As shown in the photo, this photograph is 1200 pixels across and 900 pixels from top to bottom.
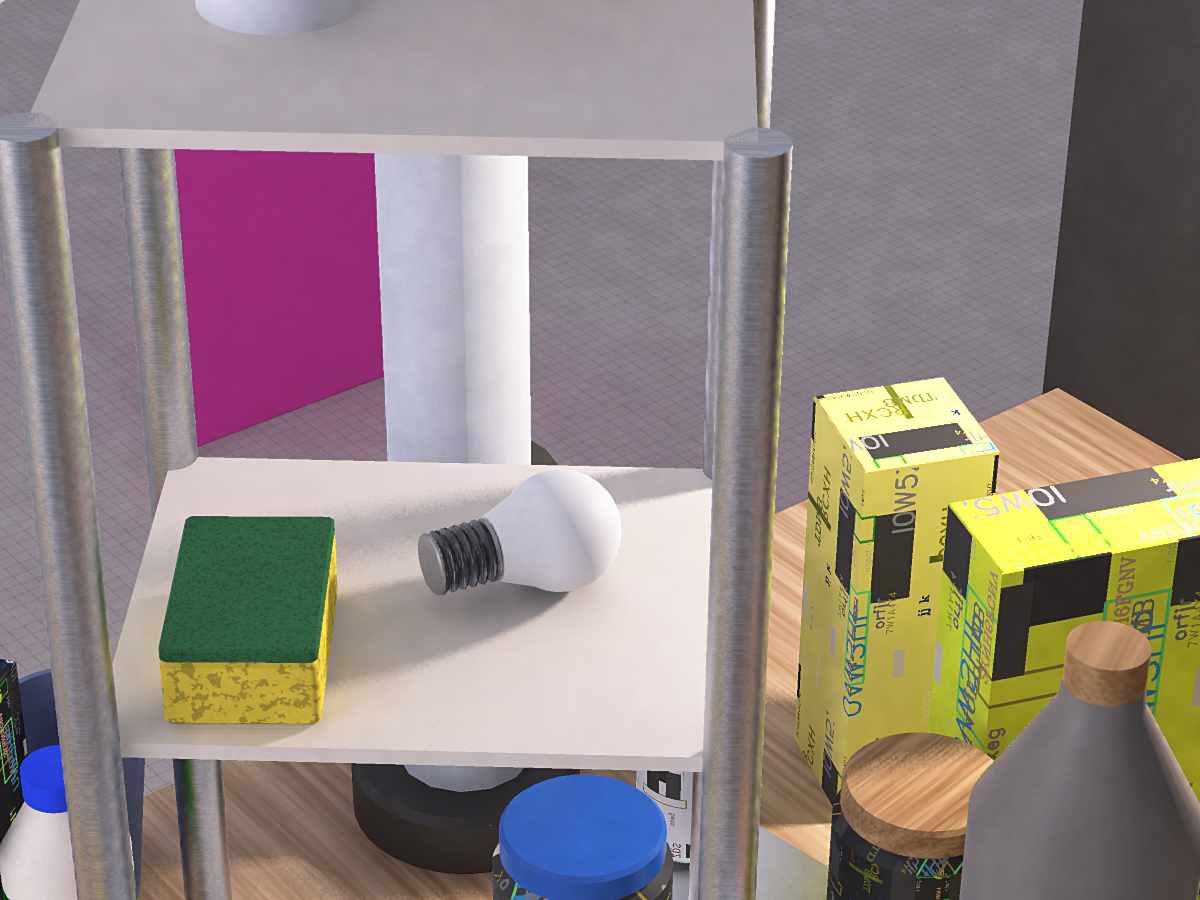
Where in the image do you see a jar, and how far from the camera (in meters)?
(903, 818), 1.224 meters

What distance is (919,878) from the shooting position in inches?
48.20

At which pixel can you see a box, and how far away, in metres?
(878,561), 1.358 metres

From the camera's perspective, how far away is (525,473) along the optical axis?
123.0 centimetres

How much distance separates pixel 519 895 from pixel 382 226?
29.2 centimetres

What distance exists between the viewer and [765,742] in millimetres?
1492

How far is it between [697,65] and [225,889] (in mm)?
545

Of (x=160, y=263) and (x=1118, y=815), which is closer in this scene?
(x=1118, y=815)

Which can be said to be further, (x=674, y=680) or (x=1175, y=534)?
(x=1175, y=534)

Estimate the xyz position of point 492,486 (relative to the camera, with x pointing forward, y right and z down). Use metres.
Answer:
(1.221, -0.045, 0.015)

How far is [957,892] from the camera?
1.231 metres

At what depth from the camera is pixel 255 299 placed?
123.41 inches

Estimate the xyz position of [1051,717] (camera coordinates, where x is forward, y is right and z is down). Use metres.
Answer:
(1.052, 0.163, 0.097)

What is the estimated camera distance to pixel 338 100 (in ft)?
3.142

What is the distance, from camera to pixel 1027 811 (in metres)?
1.053

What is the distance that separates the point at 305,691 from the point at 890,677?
0.409 meters

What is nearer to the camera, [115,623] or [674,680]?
[674,680]

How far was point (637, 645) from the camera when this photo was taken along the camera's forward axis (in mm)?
1127

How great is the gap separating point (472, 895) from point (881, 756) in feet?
0.784
